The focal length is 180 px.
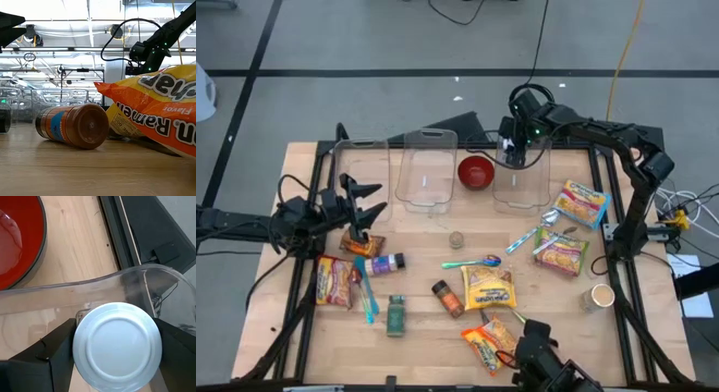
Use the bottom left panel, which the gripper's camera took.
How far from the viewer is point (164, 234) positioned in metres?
0.600

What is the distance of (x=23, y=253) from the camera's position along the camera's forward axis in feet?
0.507

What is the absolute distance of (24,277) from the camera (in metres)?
0.127

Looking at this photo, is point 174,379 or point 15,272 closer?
point 174,379

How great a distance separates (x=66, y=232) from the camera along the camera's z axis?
20.4 centimetres

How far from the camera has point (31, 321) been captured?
0.184 metres

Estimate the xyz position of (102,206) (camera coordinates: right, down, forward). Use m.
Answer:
(0.006, -0.105, 0.209)

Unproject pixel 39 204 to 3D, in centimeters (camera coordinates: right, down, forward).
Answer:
(-4.6, -7.0, 13.6)

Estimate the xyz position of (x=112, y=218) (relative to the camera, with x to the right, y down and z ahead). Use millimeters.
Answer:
(17, -88, 204)

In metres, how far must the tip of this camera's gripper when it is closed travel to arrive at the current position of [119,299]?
0.093

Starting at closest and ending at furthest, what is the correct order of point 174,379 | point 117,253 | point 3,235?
point 174,379 < point 3,235 < point 117,253

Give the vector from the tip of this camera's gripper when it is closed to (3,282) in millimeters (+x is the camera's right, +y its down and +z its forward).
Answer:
(-84, -28, 27)

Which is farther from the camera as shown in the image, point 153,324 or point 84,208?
point 84,208

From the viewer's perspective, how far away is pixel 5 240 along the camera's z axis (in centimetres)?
15.9

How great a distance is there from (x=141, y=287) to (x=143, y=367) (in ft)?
0.414

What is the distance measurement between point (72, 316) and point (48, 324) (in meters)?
0.027

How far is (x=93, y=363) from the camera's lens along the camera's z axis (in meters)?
0.080

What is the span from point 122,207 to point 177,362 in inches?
7.29

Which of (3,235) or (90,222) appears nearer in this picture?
(3,235)

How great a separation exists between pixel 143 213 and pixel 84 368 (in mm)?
625

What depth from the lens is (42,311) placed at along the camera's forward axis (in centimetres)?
18.8

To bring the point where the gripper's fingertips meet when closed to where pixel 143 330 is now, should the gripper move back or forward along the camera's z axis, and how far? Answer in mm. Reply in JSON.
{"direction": "back", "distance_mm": 27}

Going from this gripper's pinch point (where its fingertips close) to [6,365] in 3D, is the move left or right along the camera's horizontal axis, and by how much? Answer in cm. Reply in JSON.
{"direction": "left", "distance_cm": 2.9}

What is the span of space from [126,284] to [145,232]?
1.492 feet

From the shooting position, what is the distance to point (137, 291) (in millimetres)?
198

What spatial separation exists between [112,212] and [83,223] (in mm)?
37

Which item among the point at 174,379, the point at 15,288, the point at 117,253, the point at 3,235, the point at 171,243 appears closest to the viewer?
the point at 174,379
